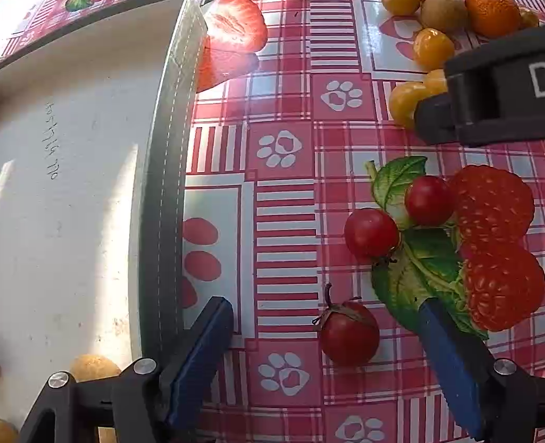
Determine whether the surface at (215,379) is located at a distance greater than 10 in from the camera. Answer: no
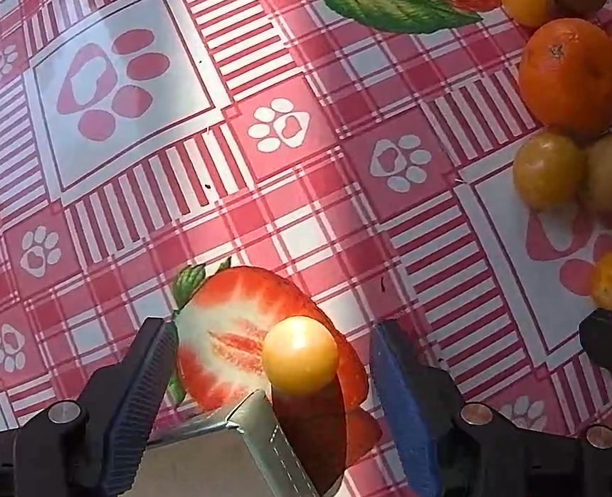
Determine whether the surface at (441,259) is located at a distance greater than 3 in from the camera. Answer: yes
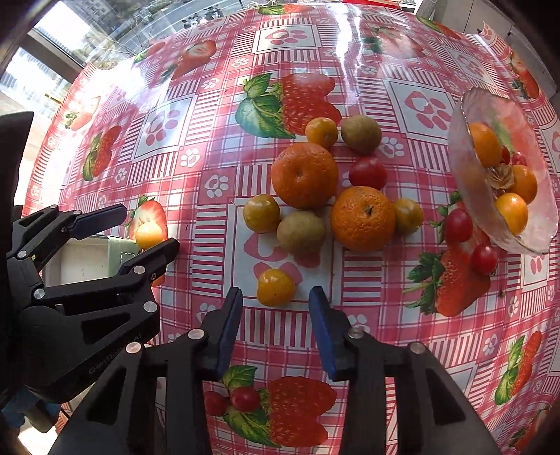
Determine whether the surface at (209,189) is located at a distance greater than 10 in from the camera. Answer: no
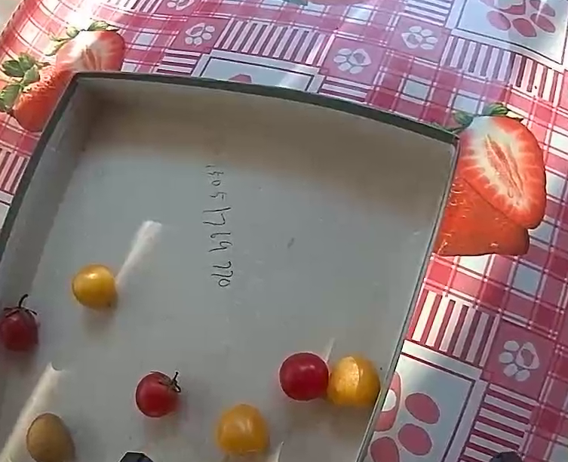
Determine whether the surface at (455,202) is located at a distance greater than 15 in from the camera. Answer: no
